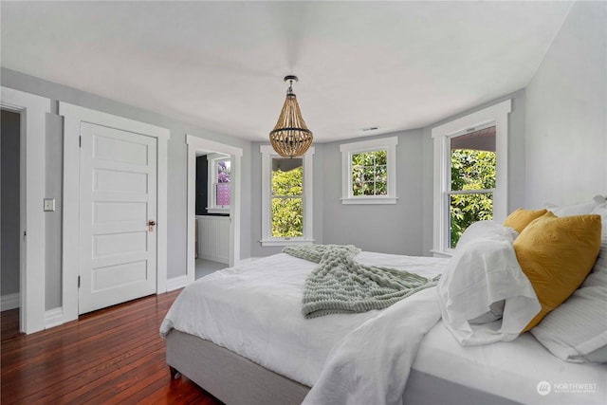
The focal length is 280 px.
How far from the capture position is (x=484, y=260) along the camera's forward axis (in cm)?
97

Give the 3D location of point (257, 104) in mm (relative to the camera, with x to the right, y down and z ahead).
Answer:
(-502, -1066, 3039)

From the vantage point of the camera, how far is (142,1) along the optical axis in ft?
5.00

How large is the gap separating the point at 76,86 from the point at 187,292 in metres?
2.38

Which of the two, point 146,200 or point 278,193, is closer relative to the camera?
point 146,200

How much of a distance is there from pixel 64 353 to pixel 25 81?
2.28 meters

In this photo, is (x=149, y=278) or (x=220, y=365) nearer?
(x=220, y=365)

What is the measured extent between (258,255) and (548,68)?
418 cm

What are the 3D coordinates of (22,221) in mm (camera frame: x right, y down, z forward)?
(-2439, 165, 2416)

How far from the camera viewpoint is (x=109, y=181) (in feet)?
9.81

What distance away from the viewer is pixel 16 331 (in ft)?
7.97

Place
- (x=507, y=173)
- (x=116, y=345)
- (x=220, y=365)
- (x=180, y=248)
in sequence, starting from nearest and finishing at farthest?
1. (x=220, y=365)
2. (x=116, y=345)
3. (x=507, y=173)
4. (x=180, y=248)

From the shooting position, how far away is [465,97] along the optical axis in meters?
2.88

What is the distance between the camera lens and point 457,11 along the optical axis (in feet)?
5.25

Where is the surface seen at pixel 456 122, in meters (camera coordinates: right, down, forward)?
(1.87, -0.97, 3.40)

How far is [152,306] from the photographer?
3025mm

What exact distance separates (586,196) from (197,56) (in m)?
2.62

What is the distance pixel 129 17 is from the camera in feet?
5.43

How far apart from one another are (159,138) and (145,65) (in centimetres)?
133

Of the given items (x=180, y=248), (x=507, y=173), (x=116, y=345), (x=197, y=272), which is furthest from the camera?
(x=197, y=272)

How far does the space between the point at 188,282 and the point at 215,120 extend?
2199 mm

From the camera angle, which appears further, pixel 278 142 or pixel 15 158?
pixel 15 158

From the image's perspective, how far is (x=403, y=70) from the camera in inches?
90.7
